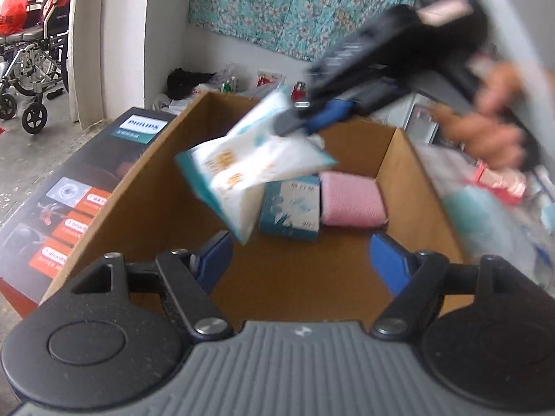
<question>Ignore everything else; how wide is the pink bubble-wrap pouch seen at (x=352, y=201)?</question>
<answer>8.4 centimeters</answer>
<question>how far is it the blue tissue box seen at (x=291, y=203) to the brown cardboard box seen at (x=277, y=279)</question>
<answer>10.4 centimeters</answer>
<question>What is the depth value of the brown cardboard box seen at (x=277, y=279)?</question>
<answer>30.0 centimeters</answer>
